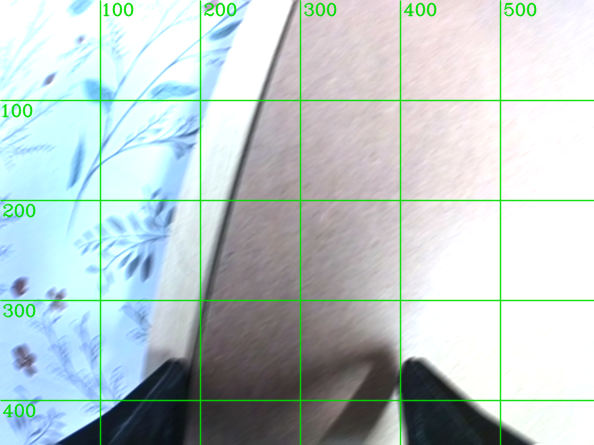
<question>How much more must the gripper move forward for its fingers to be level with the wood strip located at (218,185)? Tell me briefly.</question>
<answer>Around 37 mm to go.</answer>
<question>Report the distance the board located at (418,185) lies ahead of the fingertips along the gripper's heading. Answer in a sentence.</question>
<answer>I'd say 44 mm.</answer>
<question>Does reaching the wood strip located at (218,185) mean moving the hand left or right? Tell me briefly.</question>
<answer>Going by the photo, left.</answer>
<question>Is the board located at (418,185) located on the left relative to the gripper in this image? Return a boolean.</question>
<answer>False</answer>
